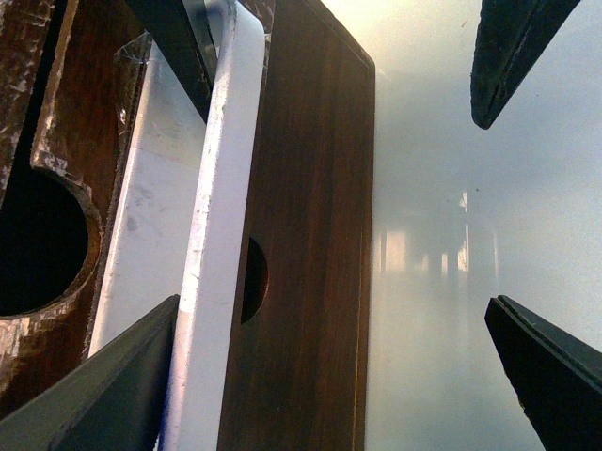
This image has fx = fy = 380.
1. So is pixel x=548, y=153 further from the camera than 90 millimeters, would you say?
Yes
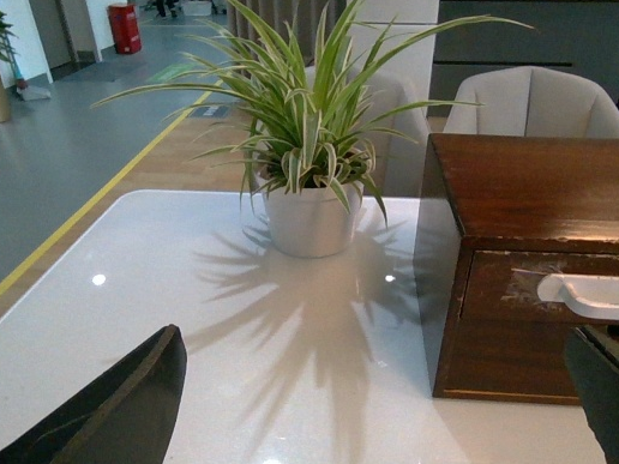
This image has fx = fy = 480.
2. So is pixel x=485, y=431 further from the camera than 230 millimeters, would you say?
Yes
